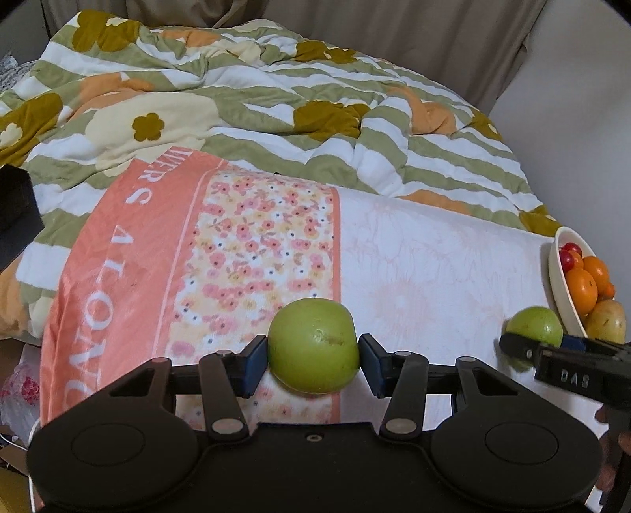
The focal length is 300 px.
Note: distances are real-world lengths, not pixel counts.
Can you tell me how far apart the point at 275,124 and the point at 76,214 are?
420mm

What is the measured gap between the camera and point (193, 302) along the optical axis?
0.176 meters

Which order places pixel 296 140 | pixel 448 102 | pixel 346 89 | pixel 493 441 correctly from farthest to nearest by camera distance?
pixel 448 102
pixel 346 89
pixel 296 140
pixel 493 441

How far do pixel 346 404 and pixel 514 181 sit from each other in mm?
867

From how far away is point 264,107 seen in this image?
21.93 inches

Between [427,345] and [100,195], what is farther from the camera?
[100,195]

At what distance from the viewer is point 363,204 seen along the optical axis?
0.823 feet

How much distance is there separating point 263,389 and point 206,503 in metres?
0.129

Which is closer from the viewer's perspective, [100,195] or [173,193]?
[173,193]

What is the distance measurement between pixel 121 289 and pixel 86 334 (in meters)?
0.038

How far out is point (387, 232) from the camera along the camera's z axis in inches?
9.54

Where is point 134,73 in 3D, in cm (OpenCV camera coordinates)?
(-44.1, -49.4, 49.1)

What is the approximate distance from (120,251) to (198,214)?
0.212ft

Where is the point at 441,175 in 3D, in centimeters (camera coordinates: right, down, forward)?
(30.0, -23.9, 63.0)

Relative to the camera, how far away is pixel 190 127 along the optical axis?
0.488 m

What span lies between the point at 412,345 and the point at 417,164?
0.560 m

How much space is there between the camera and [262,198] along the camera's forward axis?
22.6 cm

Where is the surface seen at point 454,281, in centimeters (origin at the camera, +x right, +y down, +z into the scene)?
(12.2, 0.5, 23.8)

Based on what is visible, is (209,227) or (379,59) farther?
(379,59)

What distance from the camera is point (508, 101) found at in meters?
0.919

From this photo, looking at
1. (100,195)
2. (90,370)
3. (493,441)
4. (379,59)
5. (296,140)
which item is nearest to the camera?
(493,441)

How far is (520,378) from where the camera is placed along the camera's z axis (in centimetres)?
21.0

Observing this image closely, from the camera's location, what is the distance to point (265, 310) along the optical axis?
0.186m
